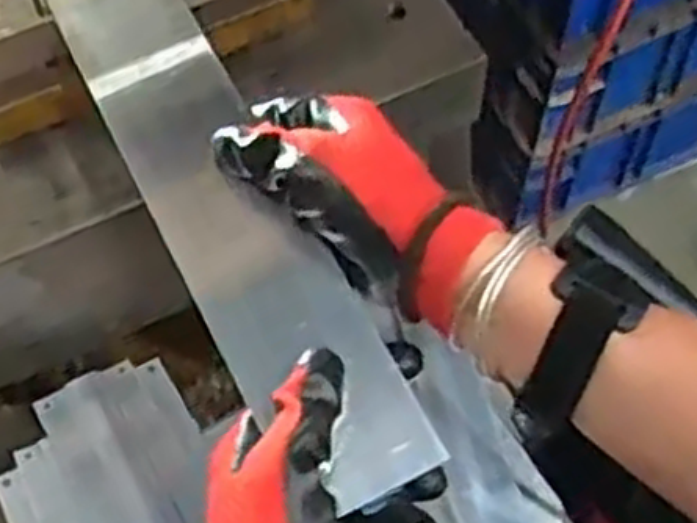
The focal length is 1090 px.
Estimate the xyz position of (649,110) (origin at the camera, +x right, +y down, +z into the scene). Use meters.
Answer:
(0.365, -0.183, 1.307)

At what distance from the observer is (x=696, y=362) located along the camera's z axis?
0.411 m

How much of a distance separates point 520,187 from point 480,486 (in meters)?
0.680

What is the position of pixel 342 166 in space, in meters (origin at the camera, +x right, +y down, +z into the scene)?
(-0.003, -0.040, 0.454)

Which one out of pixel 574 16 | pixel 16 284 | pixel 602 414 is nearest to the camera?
pixel 602 414

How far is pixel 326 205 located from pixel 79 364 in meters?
0.815

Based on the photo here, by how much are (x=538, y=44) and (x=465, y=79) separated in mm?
506

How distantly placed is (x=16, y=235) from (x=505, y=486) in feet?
1.031

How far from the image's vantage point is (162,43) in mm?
539

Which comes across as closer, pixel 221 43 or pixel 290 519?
pixel 290 519

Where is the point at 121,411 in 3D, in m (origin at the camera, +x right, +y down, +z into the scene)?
(-0.134, 0.088, 0.648)

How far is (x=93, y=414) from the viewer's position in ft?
2.099

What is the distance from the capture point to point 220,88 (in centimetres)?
52.4

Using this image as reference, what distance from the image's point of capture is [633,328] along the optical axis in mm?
421

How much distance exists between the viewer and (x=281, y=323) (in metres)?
0.467

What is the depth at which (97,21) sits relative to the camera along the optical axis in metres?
0.544

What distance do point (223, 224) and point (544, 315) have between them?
5.94 inches

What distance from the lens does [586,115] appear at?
4.045 feet

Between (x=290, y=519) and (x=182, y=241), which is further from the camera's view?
(x=182, y=241)

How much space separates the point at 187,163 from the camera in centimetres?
50.3

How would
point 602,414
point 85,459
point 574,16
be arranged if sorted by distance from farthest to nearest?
1. point 574,16
2. point 85,459
3. point 602,414

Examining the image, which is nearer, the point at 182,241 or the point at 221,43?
the point at 182,241

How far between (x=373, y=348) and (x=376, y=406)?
0.028 metres
